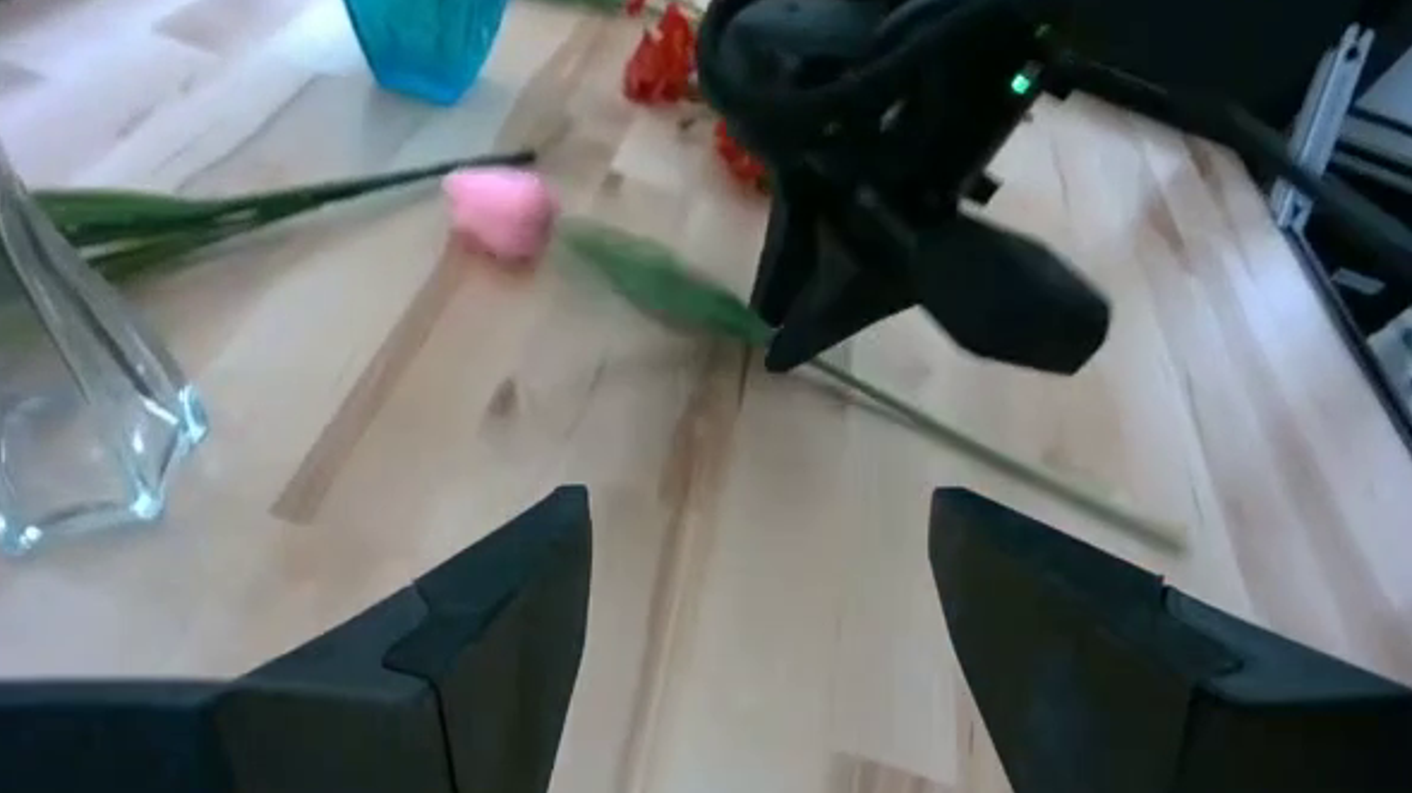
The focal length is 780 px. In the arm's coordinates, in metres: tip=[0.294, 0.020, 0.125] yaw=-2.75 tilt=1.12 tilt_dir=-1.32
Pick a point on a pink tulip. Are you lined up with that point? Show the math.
Pink tulip: at (499, 212)
Spot straight below the gripper: (601, 787)
Offset right in the picture ≈ -0.061 m
Offset up in the picture ≈ 0.194 m
Picture right, in the arm's axes = (cos(yaw), sin(yaw)) = (cos(-2.75), sin(-2.75)) = (-0.924, -0.382)
Picture up, in the arm's axes = (-sin(yaw), cos(yaw)) = (0.382, -0.924)
Move = offset right × picture right + offset up × picture up = -0.061 × (-0.924, -0.382) + 0.194 × (0.382, -0.924) = (0.130, -0.156) m
Target = tip + move = (0.294, 0.020) + (0.130, -0.156) = (0.424, -0.136) m
Distance to move = √(0.130² + (-0.156)²) = 0.203 m
Lined up (within 0.02 m)? 0.203 ≥ 0.02, so no
